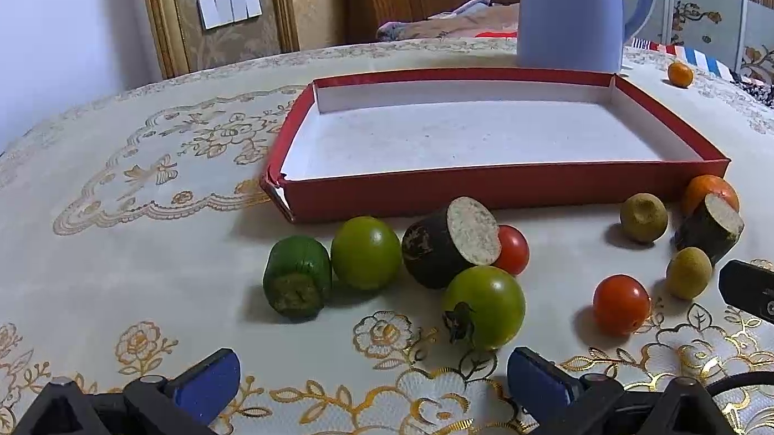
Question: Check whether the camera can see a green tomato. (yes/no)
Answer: yes

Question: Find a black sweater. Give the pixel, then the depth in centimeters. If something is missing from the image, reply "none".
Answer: none

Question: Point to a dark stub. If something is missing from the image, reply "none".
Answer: (449, 242)

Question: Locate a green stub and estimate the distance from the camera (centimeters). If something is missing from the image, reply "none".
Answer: (297, 279), 17.8 cm

